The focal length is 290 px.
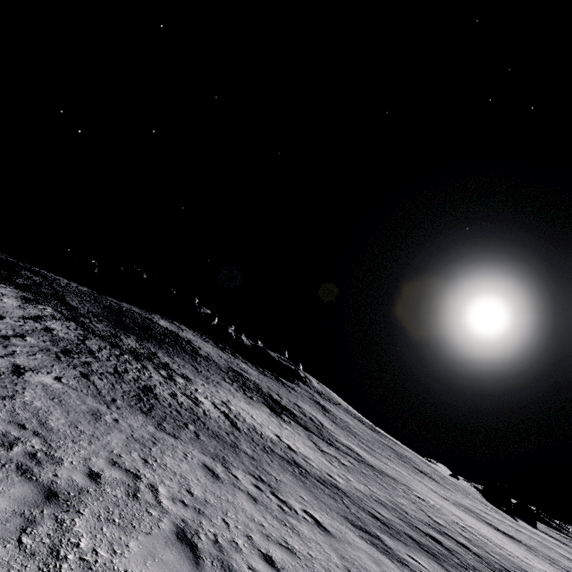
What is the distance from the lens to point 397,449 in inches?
2243

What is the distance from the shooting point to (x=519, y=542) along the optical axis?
2997 cm

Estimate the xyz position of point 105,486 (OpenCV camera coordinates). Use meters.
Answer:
(-3.70, 4.12, 5.88)

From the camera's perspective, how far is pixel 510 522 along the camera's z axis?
49.2 metres

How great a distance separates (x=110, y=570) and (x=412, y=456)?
71297mm

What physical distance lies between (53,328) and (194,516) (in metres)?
18.0

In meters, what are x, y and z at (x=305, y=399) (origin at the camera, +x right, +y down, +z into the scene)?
(3.34, 19.64, 49.69)

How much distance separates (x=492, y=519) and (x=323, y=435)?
26754 millimetres

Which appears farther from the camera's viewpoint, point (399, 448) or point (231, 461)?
point (399, 448)

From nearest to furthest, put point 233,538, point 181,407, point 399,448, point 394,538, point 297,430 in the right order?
point 233,538 → point 394,538 → point 181,407 → point 297,430 → point 399,448

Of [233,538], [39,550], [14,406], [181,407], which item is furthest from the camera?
[181,407]

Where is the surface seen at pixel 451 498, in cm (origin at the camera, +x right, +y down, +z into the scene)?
(2116, 2709, 3650)

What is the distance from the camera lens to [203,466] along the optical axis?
932 centimetres

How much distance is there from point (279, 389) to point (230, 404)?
2368 cm

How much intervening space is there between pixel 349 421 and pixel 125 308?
44.4 m

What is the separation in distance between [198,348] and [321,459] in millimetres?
25463

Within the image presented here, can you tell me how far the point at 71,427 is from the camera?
769 centimetres

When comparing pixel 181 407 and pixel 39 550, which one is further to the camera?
pixel 181 407

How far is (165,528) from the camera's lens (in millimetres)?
5477

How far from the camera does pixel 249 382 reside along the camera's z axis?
36.3 m

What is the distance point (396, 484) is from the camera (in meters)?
24.4

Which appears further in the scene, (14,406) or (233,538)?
(14,406)

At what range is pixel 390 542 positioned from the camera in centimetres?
1108
